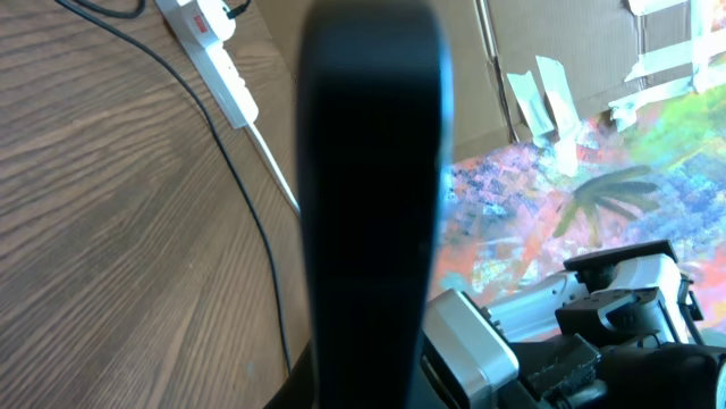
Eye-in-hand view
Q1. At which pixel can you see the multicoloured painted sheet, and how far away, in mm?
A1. (590, 193), 995 mm

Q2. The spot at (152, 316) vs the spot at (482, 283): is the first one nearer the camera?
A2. Yes

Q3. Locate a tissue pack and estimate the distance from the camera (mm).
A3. The camera can't see the tissue pack from here.

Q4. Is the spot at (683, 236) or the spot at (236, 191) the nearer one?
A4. Pretty sure it's the spot at (236, 191).

